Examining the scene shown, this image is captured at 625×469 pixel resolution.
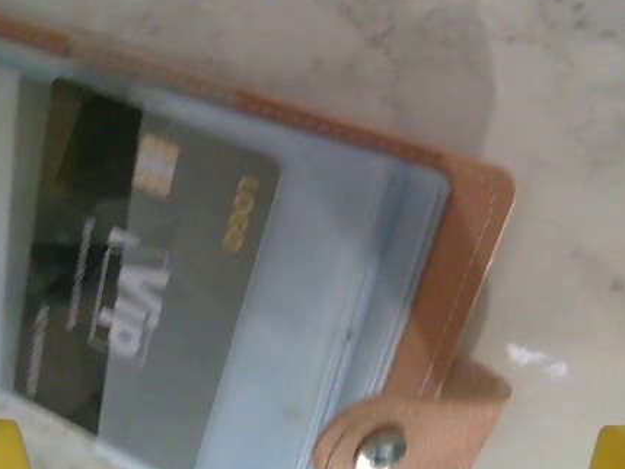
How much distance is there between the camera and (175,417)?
13.3cm

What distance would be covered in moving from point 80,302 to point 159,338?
0.070ft

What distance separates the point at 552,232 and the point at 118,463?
11.7 cm

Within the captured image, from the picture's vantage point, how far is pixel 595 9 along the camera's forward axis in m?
0.100

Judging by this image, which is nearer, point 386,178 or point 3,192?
point 386,178

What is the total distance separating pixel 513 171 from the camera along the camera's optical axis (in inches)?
4.37

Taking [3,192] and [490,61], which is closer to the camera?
[490,61]

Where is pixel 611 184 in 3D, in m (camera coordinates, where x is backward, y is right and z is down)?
(-0.107, 0.055, -0.009)

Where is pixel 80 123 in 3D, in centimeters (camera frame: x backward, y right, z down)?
(-12.0, -4.9, -2.4)

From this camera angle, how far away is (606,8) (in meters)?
0.099

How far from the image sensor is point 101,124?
0.390ft

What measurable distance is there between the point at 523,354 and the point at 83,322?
0.099m

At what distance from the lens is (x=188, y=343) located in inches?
4.98

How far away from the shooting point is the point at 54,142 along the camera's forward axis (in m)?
0.124

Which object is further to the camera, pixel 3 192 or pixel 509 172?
pixel 3 192

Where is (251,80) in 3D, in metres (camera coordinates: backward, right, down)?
(-0.121, -0.013, -0.032)

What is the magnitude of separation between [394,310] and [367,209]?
0.069 ft

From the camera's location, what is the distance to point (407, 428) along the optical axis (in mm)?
106

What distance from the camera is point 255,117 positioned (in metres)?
0.112

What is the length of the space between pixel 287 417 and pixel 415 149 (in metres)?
0.063
